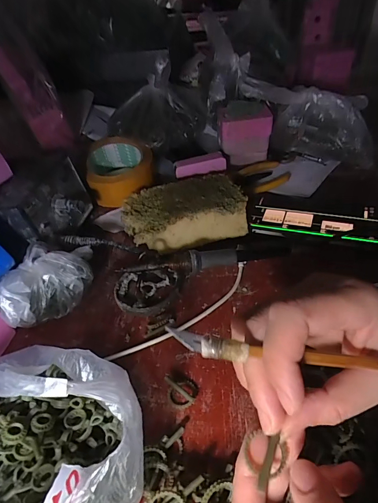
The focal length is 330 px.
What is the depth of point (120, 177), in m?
0.44
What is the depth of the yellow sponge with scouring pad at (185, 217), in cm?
39.5
